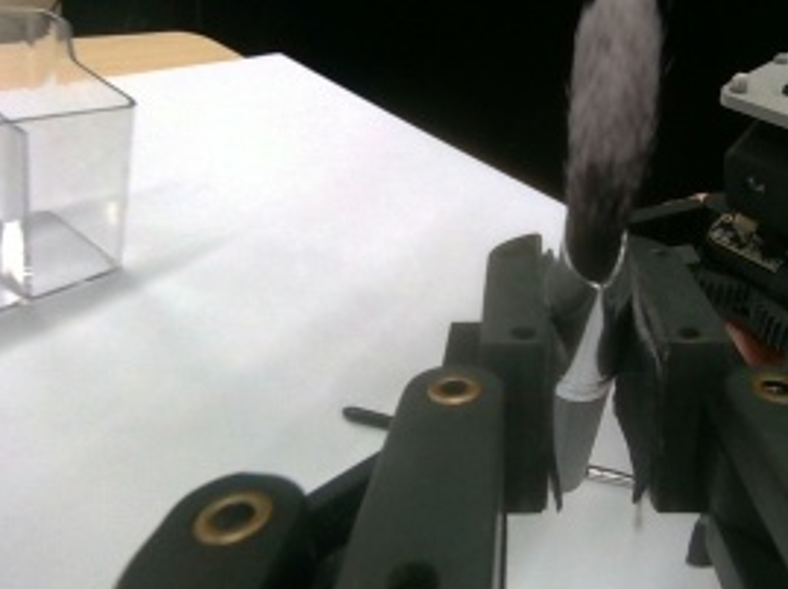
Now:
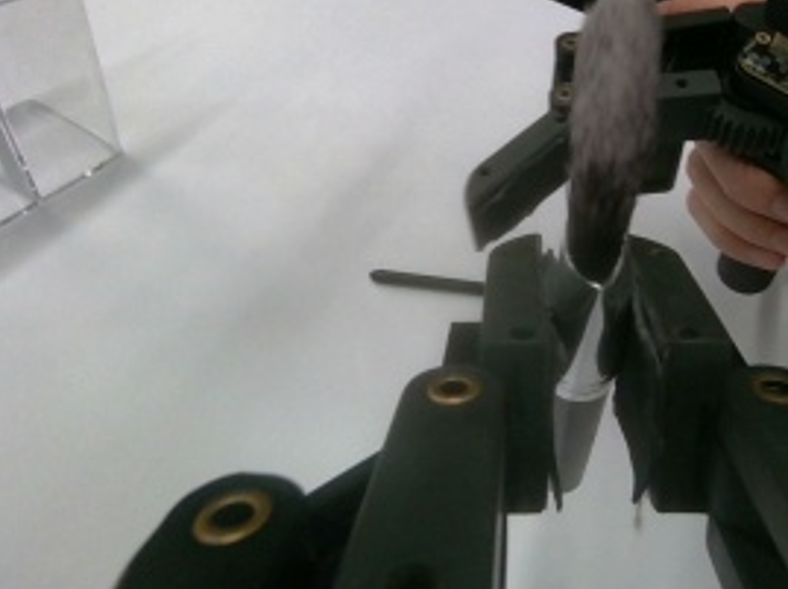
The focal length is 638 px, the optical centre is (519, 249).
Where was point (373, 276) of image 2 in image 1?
[346, 413]
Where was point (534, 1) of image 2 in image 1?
[522, 191]
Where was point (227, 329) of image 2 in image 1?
[188, 446]
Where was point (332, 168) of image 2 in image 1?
[320, 307]
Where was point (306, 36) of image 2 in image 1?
[313, 192]
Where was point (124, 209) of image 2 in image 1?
[111, 318]
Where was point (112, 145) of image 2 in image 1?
[114, 259]
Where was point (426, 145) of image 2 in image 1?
[412, 298]
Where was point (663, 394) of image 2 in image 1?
on the gripper
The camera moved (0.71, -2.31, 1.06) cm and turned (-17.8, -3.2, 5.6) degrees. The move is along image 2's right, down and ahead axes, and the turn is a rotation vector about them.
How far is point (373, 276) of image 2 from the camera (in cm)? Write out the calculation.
Match in image 1: (346, 413)
Lens distortion: small
Corrected for the turn = (346, 413) rotated by (17.8, 3.2, -5.6) degrees = (395, 224)
Shift in y = 224 - 276 = -52 px
Pixels from centre = 224 - 249 = -25 px
Depth = (focal length * move down - pixels from centre * move ahead) / shift = (638 * (-2.31) - (-25) * 1.06) / (-52) = (-1473.78 - (-26.5)) / (-52) = -1447.28 / (-52) = 27.8 cm
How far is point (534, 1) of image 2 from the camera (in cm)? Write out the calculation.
Match in image 1: (522, 191)
Lens distortion: small
Corrected for the turn = (522, 191) rotated by (17.8, 3.2, -5.6) degrees = (543, -24)
Shift in y = -24 - 1 = -25 px
Pixels from centre = -24 - 249 = -273 px
Depth = (focal length * move down - pixels from centre * move ahead) / shift = (638 * (-2.31) - (-273) * 1.06) / (-25) = (-1473.78 - (-289.38)) / (-25) = -1184.4 / (-25) = 47.4 cm
